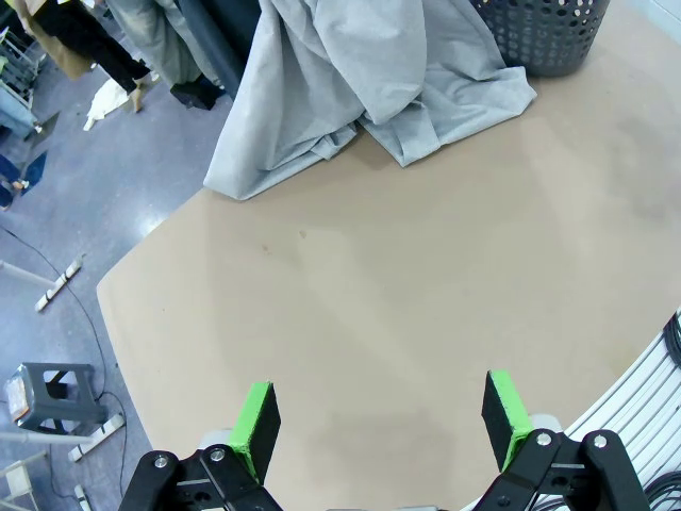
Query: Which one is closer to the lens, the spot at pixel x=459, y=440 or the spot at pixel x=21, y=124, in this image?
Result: The spot at pixel x=459, y=440 is in front.
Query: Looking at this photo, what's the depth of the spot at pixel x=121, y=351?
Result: 21.5 inches.
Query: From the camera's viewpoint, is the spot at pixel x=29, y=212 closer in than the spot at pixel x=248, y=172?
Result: No
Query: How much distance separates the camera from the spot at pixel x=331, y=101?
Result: About 19.6 inches.
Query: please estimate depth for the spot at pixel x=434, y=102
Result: Roughly 20.6 inches from the viewpoint.
